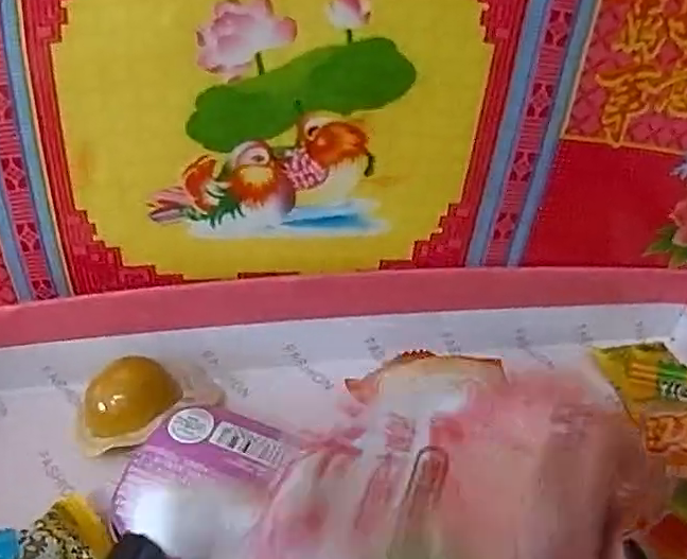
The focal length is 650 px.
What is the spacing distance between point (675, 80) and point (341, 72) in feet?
0.321

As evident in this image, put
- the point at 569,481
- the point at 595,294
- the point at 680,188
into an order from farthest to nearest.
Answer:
the point at 595,294 → the point at 680,188 → the point at 569,481

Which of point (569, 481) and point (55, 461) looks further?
point (55, 461)

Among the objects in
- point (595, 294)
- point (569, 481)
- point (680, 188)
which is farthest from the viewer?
point (595, 294)

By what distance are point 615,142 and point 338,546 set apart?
0.493ft

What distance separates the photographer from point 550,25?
0.157 m

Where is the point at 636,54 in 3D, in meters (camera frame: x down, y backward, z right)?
(-0.066, -0.163, 0.081)

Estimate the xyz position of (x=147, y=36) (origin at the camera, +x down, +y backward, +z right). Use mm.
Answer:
(-61, -148, -48)

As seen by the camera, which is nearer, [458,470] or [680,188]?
[458,470]

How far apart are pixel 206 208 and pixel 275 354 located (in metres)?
0.052

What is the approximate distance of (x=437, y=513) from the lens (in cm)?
8.7

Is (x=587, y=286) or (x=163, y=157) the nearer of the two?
(x=163, y=157)

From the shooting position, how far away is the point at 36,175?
0.167m

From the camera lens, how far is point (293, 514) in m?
0.090

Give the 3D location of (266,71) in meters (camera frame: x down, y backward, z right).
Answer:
(-0.053, -0.159, -0.020)

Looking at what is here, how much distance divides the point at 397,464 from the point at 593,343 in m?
0.149

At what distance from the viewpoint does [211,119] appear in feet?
0.542

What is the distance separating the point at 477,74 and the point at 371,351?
0.095 m

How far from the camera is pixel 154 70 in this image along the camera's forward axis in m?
0.154

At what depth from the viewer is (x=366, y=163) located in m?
0.180

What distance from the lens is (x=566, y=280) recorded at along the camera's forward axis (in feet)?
0.691

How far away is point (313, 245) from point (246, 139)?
0.135ft

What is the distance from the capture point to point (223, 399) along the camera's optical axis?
191 mm
